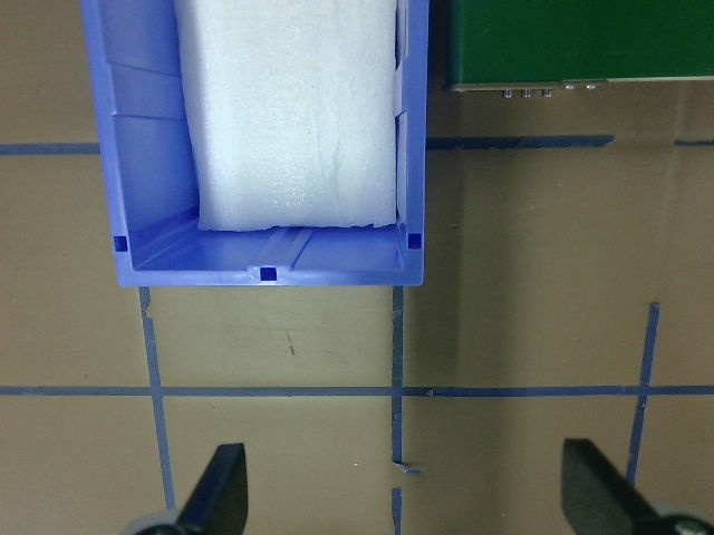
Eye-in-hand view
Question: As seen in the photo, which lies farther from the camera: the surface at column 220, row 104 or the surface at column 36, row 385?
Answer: surface at column 36, row 385

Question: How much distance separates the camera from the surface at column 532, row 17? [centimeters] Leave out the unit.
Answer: 36.2

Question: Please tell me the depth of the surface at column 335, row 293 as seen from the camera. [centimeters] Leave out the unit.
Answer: 49.9

